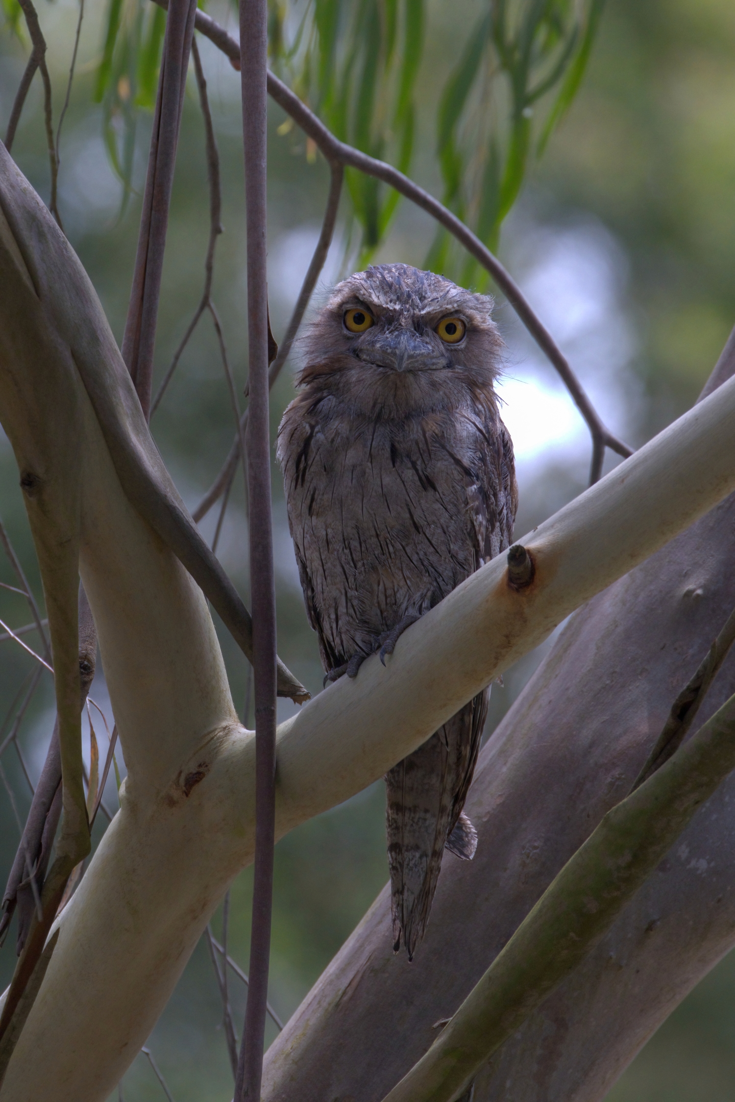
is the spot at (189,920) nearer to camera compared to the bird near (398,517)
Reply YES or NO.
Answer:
YES.
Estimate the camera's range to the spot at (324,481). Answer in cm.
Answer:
88.0 cm.
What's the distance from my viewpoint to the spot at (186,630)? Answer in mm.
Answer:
667 mm.
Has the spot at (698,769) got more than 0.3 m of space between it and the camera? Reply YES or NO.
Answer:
YES.
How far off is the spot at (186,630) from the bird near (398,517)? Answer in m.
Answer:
0.234 m.
